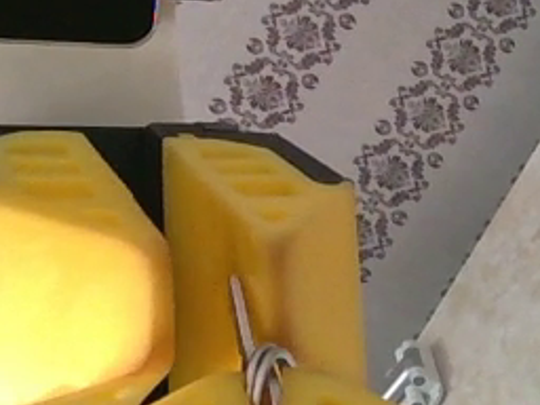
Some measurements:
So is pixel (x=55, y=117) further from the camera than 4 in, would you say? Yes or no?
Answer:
yes
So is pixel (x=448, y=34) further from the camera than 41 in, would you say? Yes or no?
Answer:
no
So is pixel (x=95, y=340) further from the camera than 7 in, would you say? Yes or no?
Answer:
no
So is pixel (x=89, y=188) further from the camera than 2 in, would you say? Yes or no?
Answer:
yes
